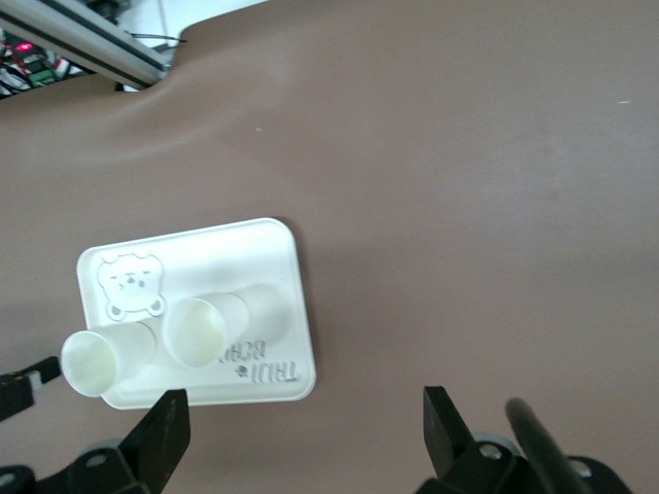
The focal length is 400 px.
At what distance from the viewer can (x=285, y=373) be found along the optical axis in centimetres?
48.8

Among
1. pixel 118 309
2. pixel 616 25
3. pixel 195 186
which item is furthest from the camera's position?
pixel 118 309

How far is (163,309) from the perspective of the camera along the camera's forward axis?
51.9 centimetres

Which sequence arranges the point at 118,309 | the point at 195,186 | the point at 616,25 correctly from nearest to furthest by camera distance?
the point at 616,25
the point at 195,186
the point at 118,309

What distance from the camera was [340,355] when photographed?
47.3 cm

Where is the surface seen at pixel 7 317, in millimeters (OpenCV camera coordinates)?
(-477, 101, 581)

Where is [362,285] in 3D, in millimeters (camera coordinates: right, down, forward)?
(36, 43, 461)

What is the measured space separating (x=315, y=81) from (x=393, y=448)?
1.431 feet

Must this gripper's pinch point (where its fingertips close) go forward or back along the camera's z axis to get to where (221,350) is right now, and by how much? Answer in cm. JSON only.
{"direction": "forward", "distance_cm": 25.0}

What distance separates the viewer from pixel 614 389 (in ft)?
1.344

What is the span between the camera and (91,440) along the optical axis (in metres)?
0.567

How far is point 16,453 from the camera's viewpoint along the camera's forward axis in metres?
0.598

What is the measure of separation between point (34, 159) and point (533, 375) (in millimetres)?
696

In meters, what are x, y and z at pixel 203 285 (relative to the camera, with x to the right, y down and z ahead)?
(-0.163, 0.047, 0.504)

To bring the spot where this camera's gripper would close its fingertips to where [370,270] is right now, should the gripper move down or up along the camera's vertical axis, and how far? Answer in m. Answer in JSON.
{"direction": "up", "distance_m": 0.035}

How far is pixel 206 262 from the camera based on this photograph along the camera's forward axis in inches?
19.66

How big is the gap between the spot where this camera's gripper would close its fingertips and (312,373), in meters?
0.325

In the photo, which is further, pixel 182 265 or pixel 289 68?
pixel 182 265

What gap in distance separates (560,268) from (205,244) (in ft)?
1.333

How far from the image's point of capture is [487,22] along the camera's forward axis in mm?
412

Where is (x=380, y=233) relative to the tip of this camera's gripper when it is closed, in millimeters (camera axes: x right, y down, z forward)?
(66, -77, 288)

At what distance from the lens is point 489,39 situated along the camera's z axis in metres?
0.413

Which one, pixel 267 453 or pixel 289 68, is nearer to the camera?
pixel 289 68

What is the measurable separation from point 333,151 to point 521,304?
266mm

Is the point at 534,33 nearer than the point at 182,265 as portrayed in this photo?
Yes

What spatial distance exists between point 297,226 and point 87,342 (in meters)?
0.271

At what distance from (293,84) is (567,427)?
0.485 m
